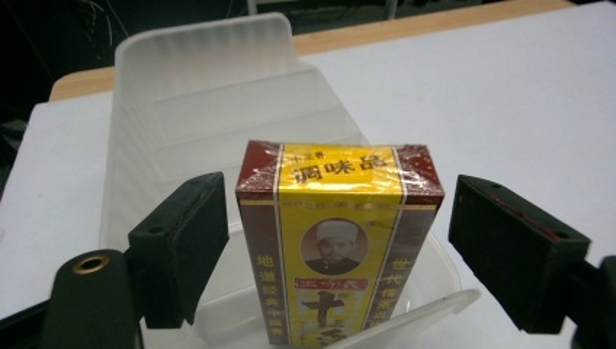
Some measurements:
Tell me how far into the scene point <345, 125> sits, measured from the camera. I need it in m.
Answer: Approximately 0.231 meters.
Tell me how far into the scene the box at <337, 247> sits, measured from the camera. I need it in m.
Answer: Approximately 0.106 meters.
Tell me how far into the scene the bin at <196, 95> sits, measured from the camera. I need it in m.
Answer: Approximately 0.225 meters.
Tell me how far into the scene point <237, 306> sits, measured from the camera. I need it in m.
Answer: Approximately 0.186 meters.
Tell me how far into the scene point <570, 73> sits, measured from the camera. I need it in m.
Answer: Approximately 0.358 meters.
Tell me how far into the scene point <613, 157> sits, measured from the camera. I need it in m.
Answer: Approximately 0.271 meters.
